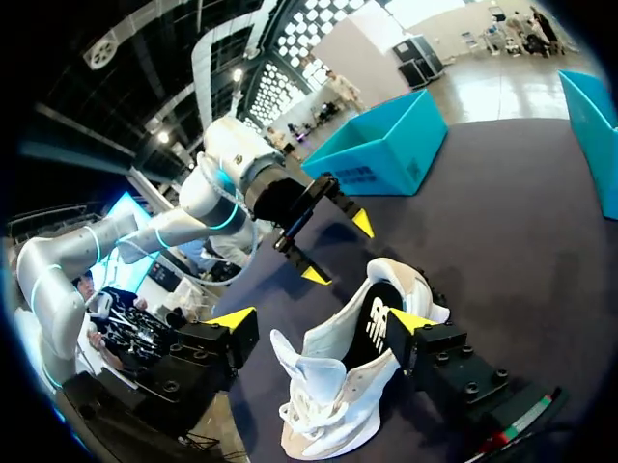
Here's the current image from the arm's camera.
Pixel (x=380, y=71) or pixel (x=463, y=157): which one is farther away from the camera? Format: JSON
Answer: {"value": "pixel (x=380, y=71)"}
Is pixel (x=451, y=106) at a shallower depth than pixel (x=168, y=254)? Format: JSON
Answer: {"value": true}
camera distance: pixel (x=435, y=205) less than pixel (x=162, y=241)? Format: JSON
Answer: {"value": true}
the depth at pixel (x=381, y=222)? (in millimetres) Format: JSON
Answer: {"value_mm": 417}
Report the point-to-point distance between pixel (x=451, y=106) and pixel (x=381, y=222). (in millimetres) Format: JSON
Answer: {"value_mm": 3298}
